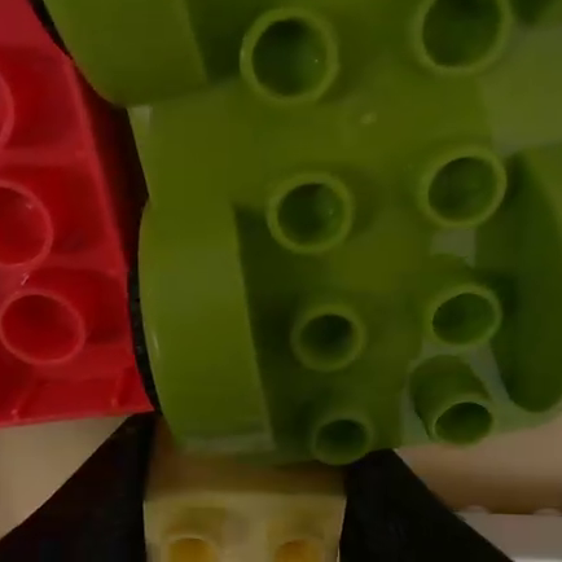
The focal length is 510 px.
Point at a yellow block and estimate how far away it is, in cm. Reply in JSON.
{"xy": [244, 509], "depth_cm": 7.2}
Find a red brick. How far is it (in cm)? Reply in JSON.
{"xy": [5, 198], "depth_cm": 6.8}
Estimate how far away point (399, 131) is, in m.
0.057
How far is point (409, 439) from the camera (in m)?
0.071
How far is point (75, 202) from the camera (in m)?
0.068
